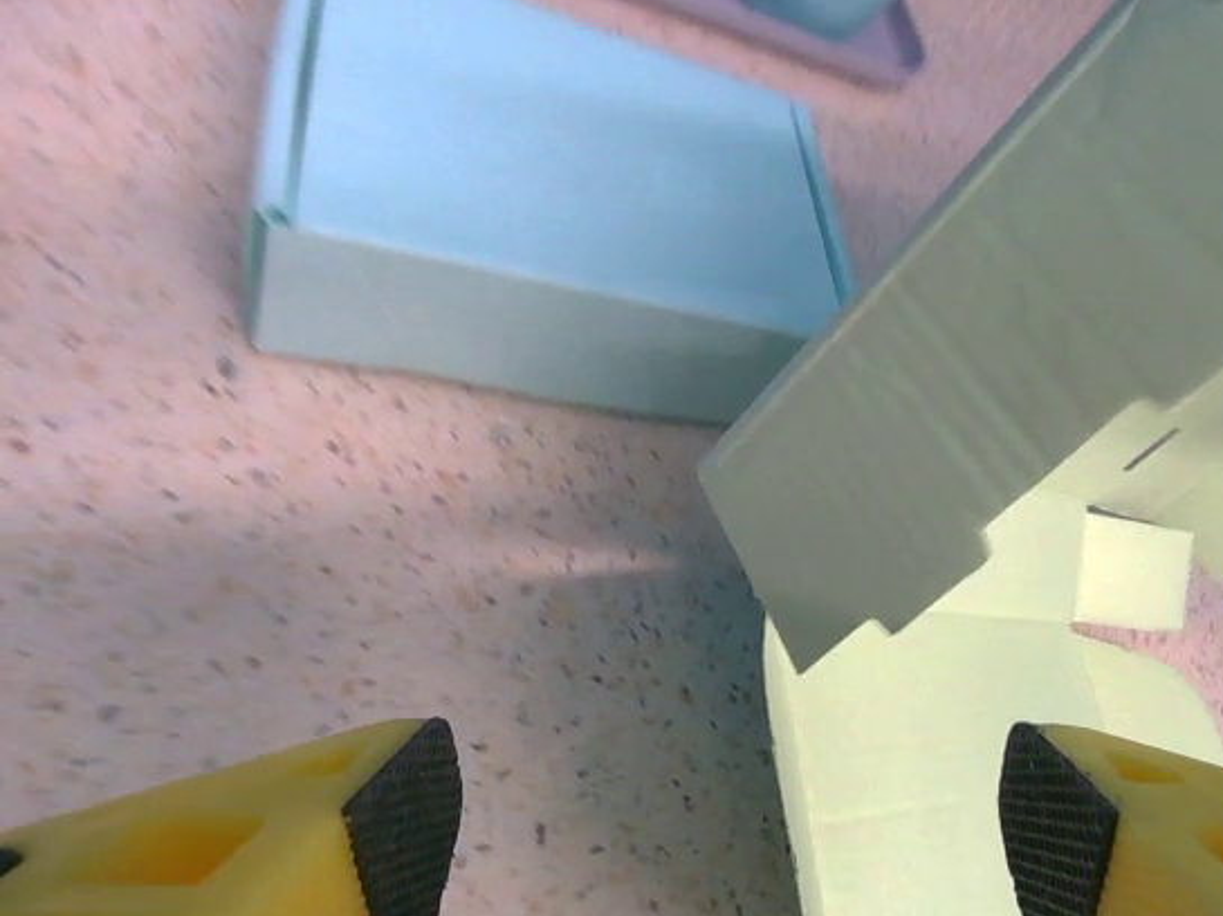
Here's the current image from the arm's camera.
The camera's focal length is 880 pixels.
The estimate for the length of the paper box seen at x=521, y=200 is 15 centimeters.
